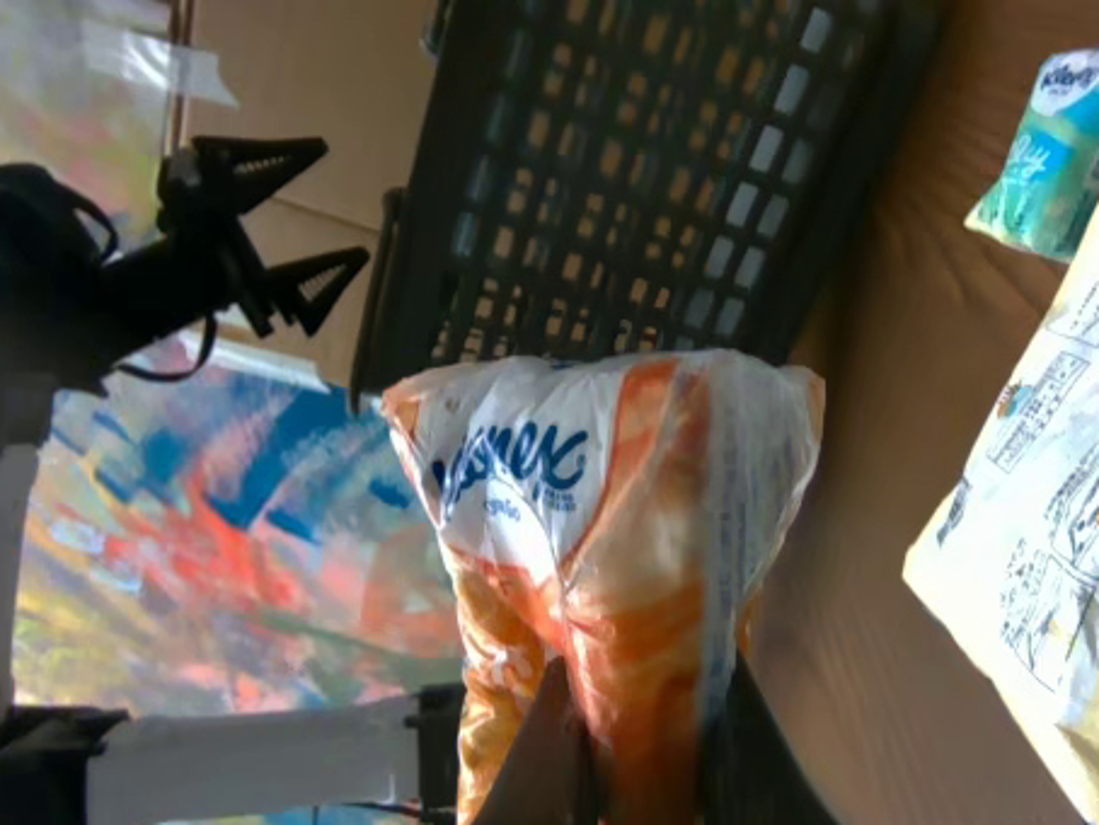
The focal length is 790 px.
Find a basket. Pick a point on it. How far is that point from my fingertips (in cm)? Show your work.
Where the fingertips would meet: pixel (623, 720), depth ≈ 9.5 cm
Basket: pixel (662, 131), depth ≈ 46.4 cm
Ahead = object depth - fingertip depth = 46.4 - 9.5 = 36.9 cm
Right of the fingertips ≈ 2.2 cm
Down from the fingertips ≈ -21.2 cm
Total distance = sqrt(ahead^2 + right^2 + down^2) = sqrt(36.9^2 + 2.2^2 + (-21.2)^2) = 42.6 cm
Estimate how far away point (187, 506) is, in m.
1.074
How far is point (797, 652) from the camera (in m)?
0.420
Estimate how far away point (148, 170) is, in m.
0.870
